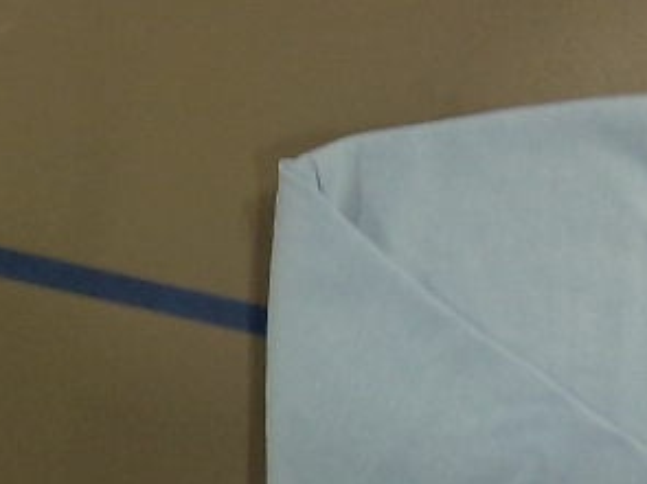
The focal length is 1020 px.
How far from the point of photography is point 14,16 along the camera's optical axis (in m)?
0.357

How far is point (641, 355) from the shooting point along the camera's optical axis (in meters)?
0.351

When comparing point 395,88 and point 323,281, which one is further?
point 395,88

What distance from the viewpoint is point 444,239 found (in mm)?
351

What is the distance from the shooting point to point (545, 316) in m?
0.349

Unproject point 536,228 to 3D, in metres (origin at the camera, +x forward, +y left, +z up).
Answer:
(0.358, -0.070, 0.004)

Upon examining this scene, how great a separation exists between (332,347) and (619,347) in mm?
95

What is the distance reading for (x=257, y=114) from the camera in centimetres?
36.1

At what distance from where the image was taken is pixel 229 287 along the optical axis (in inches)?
13.37

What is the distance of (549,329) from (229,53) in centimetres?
14.4

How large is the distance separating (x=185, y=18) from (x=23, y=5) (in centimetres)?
5.8

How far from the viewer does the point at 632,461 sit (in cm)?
34.1

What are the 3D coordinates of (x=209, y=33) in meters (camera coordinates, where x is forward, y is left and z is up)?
(0.367, 0.041, 0.074)

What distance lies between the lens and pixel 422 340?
339 millimetres

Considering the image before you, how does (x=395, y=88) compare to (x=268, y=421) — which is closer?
(x=268, y=421)

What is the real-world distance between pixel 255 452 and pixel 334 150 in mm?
106

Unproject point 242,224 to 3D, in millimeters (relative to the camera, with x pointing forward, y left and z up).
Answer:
(347, 27, 6)

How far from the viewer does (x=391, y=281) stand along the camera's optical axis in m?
0.343

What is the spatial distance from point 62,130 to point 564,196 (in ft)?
0.567

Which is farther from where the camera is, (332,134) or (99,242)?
(332,134)

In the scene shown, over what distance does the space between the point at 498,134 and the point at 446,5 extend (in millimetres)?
53

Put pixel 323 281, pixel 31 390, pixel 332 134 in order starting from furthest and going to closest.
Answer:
pixel 332 134
pixel 323 281
pixel 31 390

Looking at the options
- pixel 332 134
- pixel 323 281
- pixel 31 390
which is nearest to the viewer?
pixel 31 390
